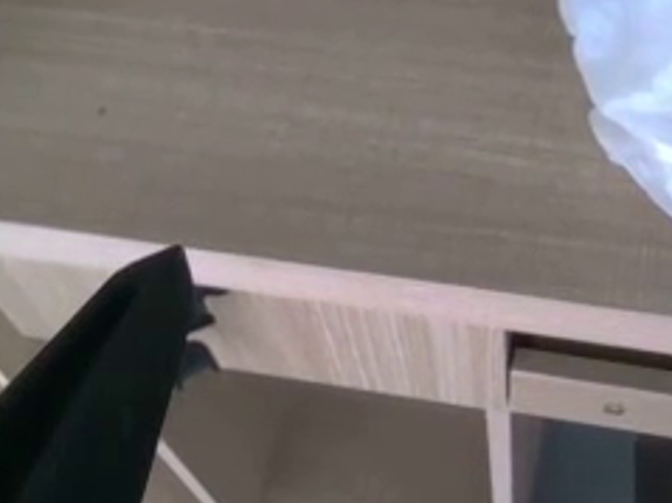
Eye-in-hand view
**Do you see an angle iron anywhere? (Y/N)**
N

**Point to the desk. Not visible? Then just say none.**
260,99

